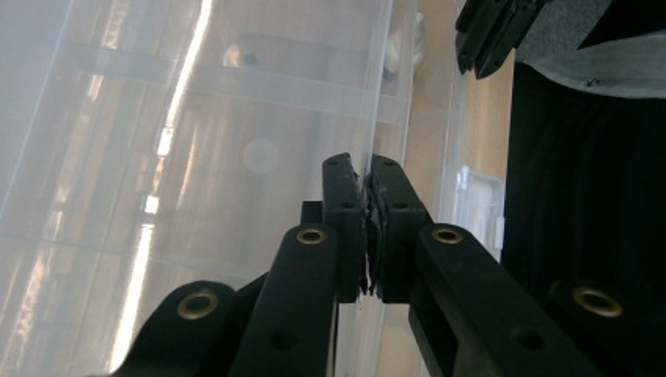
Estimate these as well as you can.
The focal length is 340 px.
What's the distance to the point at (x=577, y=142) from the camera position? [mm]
Roughly 302 mm from the viewpoint.

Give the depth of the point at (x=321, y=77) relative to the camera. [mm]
The point at (x=321, y=77) sits about 233 mm away.

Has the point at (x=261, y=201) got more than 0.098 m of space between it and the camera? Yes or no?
yes

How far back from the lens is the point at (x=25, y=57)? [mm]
That's 213 mm.

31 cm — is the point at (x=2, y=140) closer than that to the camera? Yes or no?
yes

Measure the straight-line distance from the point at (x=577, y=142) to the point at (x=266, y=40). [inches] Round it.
Straight line: 11 in.

